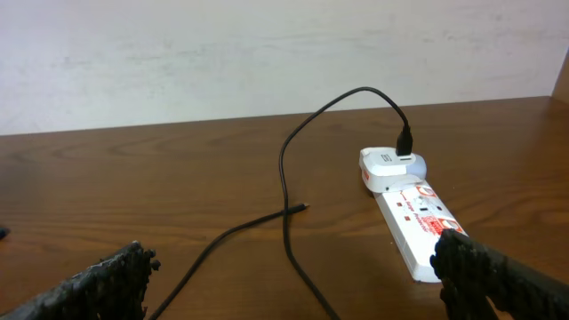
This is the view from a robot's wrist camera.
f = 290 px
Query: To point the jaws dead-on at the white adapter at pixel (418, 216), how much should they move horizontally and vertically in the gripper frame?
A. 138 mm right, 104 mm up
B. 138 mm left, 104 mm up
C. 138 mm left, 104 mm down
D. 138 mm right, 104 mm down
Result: D
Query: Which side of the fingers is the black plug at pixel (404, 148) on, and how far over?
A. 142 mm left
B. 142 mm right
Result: B
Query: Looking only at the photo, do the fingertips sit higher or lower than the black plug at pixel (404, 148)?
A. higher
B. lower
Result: B
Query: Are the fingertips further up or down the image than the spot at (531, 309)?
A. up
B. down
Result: A
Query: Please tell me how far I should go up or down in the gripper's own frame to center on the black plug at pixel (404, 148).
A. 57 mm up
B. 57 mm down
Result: B
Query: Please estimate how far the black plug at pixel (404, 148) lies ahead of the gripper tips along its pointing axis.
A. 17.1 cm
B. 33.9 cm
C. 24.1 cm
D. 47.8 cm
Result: C
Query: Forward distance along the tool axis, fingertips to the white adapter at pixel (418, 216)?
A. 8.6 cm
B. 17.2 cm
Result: B
